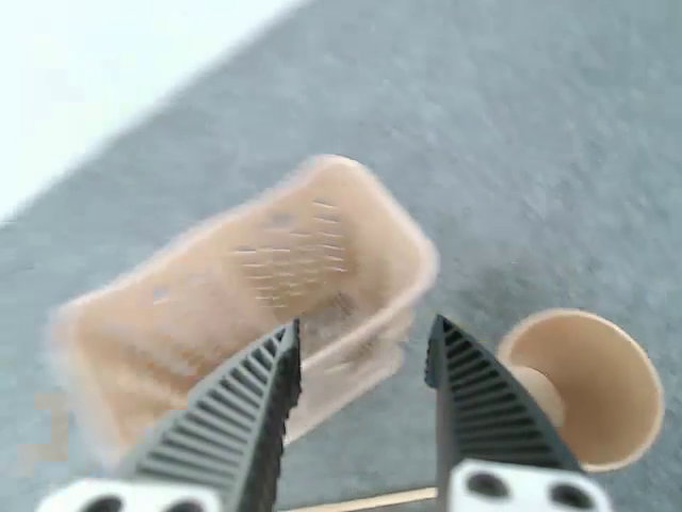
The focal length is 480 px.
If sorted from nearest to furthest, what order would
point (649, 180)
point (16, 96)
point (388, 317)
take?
point (388, 317)
point (16, 96)
point (649, 180)

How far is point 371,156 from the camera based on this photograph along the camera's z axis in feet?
1.344

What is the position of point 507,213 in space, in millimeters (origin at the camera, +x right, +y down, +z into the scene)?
(134, -35, 382)

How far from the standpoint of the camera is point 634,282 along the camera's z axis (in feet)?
1.165

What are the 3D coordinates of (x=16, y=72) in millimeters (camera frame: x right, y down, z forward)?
(-227, -130, 337)

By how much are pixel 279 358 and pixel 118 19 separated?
364mm

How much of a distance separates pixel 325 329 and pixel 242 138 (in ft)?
0.637

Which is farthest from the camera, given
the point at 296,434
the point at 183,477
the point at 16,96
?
the point at 16,96

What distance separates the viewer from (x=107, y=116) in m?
0.412

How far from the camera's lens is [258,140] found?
42.1cm

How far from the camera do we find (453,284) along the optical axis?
0.360 m

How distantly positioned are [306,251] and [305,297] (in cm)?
5.8

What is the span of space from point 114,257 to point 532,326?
12.17 inches

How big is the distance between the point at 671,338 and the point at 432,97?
0.876ft

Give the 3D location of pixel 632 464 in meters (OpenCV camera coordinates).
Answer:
(0.187, 0.132, 0.306)

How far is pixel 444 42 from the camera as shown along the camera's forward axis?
1.498 feet

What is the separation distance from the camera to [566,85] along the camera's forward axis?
0.430 m

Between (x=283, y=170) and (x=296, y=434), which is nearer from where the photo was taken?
(x=296, y=434)

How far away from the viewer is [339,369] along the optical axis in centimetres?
24.9

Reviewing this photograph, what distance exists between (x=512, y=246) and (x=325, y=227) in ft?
0.598

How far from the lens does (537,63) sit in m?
0.441

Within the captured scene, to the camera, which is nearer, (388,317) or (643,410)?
(388,317)

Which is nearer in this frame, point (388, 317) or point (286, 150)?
point (388, 317)
